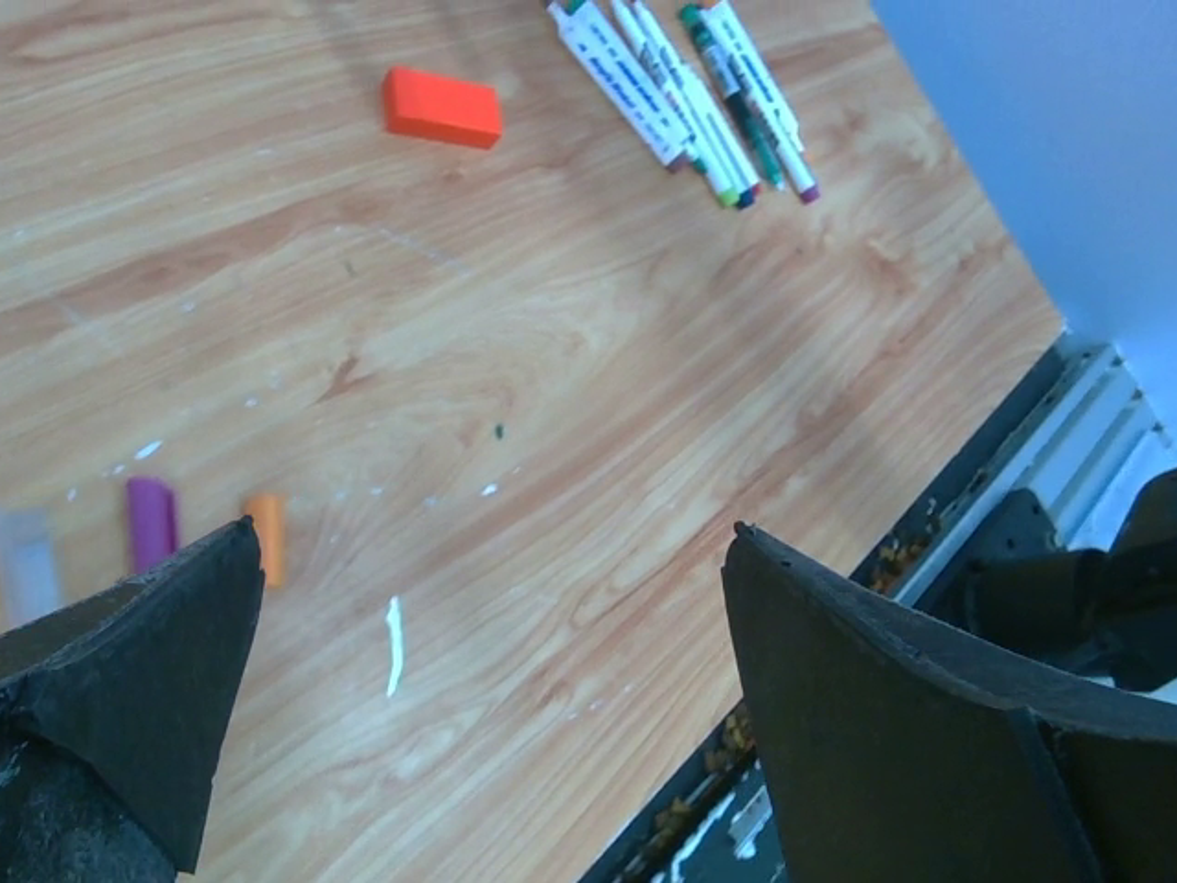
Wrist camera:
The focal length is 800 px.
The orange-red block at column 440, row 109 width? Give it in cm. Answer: 2.9 cm
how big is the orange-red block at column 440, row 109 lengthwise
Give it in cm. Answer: 5.3 cm
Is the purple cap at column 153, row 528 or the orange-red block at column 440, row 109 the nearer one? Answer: the purple cap
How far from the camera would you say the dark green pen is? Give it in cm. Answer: 45.1 cm
